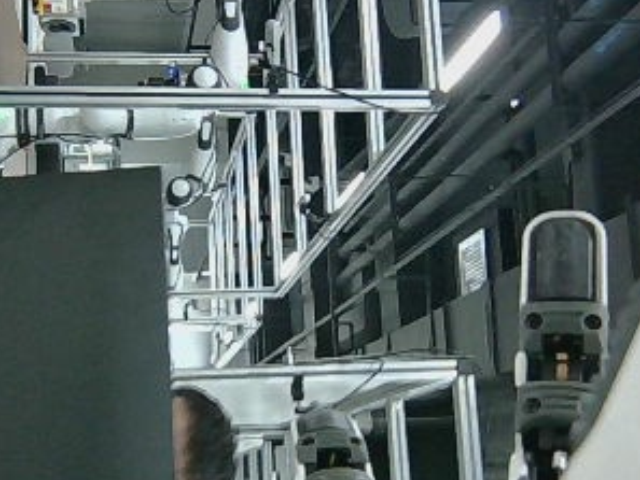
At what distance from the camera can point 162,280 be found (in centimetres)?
58.8

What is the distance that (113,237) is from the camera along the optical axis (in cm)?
59.5

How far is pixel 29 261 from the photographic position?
0.59m

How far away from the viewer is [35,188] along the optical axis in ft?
1.99

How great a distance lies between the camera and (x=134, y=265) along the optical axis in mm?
589

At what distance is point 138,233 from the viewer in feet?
1.95

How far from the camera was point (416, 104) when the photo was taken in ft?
6.70

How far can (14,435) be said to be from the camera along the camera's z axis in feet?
1.83
